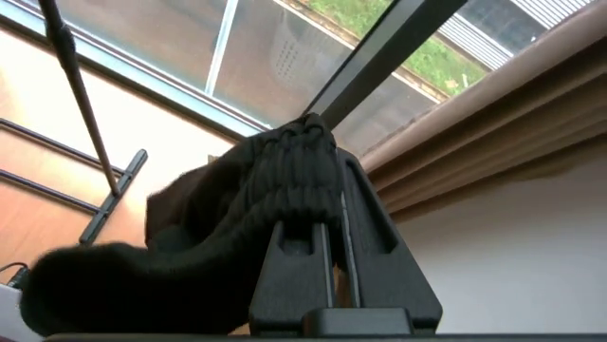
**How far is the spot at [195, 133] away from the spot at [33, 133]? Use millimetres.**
549 millimetres

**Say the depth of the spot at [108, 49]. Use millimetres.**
1246 millimetres

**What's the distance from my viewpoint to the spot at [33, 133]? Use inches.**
42.1 inches

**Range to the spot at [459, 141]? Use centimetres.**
69.8 centimetres

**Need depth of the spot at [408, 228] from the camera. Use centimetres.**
110.0 centimetres

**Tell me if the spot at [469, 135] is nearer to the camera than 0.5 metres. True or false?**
false

